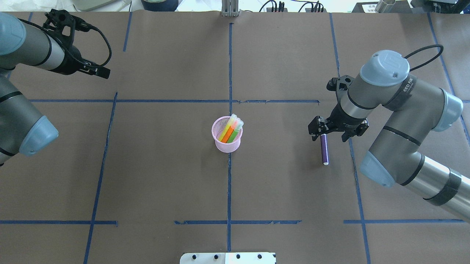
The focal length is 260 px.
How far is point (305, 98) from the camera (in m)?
0.904
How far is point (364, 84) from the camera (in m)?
0.523
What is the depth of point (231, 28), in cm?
101.7
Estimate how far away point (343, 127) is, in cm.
65.0
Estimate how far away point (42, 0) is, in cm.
117.3
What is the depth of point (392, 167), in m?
0.505
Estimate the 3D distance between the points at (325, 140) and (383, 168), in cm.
33.7
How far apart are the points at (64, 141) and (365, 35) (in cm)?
115.4
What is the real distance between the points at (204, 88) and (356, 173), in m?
0.581
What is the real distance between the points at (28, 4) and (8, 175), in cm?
81.7
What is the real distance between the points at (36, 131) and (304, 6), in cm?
110.8
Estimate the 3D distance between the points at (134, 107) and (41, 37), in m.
0.409
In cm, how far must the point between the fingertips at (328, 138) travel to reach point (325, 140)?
7.0
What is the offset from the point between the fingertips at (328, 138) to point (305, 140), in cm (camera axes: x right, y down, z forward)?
-4.8, 1.0, 7.4
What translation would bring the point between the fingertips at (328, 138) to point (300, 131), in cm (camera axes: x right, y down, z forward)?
-6.1, -2.1, 8.6
